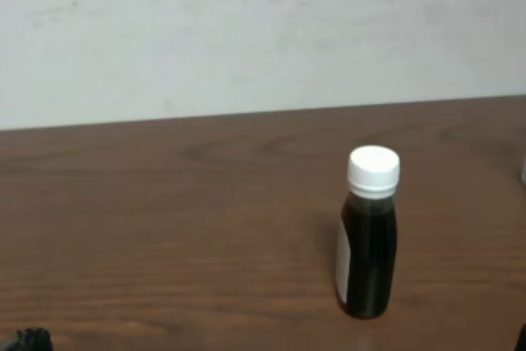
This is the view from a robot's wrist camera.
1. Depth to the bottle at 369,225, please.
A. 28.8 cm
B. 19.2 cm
A.
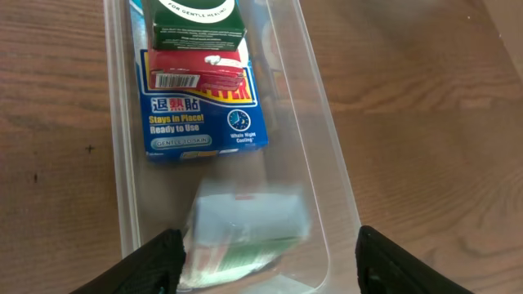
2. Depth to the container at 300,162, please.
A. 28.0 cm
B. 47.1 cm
A.
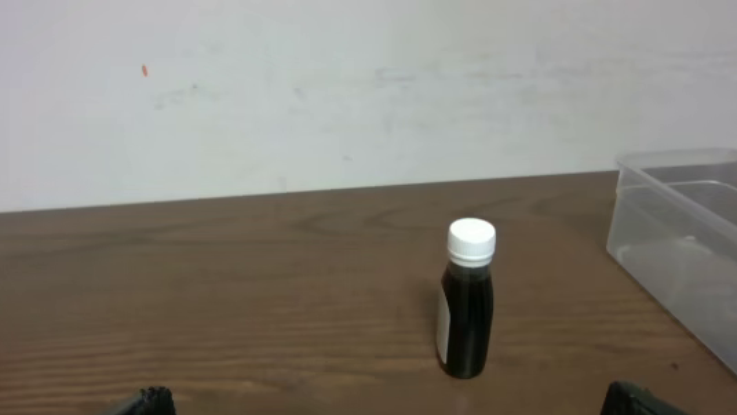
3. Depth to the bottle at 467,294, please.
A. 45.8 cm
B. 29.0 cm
B.
